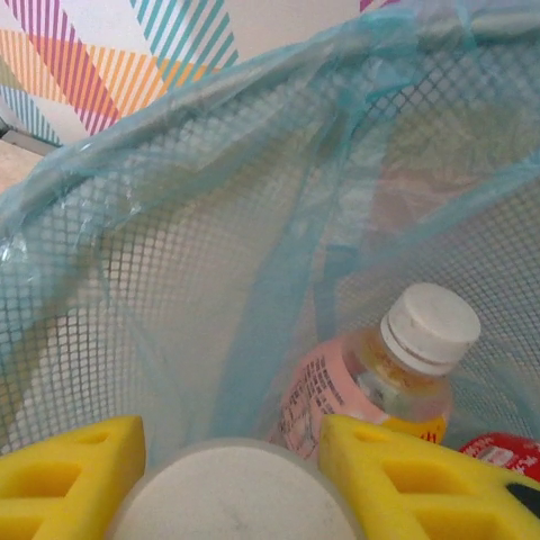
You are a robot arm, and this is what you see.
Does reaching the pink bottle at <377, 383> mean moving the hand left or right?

Right

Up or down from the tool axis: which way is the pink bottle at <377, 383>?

Down

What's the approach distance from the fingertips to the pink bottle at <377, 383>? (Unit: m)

0.068 m

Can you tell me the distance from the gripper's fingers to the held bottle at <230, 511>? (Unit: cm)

2.9 cm

